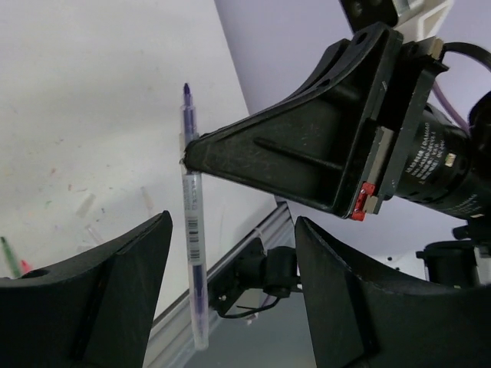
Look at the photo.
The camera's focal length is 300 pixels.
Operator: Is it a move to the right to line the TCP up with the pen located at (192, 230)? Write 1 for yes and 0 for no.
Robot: 0
